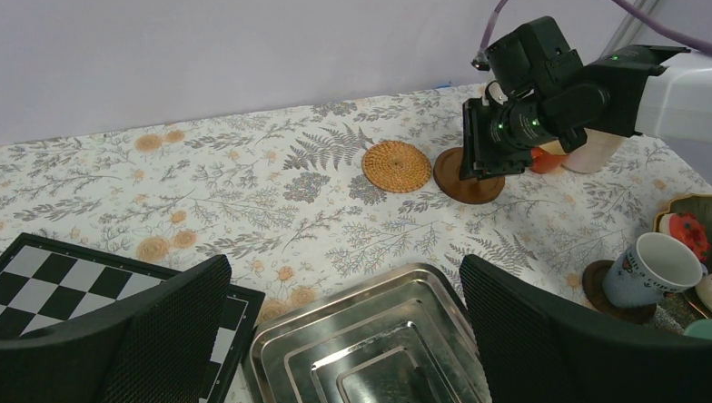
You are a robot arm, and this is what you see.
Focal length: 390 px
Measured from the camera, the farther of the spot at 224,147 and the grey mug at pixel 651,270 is the spot at 224,147.
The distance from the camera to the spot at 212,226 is 52 cm.
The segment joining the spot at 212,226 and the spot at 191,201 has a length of 6 cm.
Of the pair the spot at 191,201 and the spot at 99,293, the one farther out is the spot at 191,201.
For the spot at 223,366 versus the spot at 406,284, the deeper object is the spot at 406,284.
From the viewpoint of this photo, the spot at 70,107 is 57 cm away.
